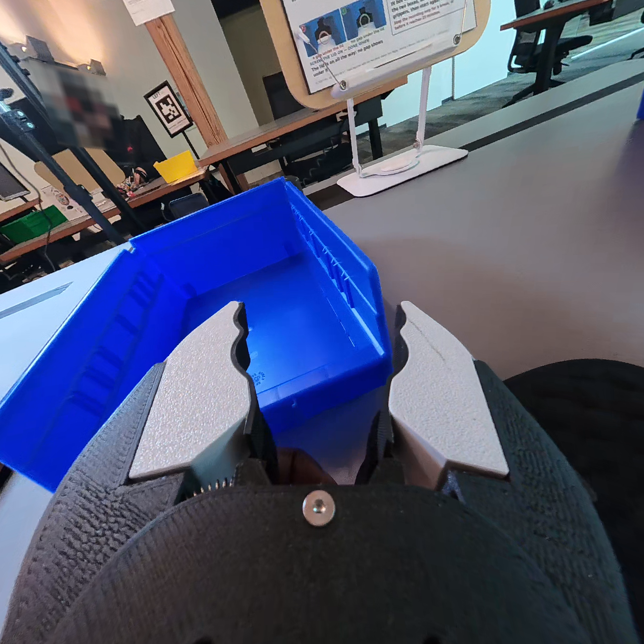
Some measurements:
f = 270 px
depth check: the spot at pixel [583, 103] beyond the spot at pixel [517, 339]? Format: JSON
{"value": true}
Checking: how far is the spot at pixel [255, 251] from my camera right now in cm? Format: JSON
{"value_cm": 38.7}
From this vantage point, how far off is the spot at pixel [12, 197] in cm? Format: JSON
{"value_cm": 204.9}
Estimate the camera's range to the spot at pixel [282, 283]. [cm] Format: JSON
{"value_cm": 35.3}
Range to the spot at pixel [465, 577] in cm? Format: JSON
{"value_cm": 4.1}
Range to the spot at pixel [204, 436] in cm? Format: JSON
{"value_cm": 6.6}
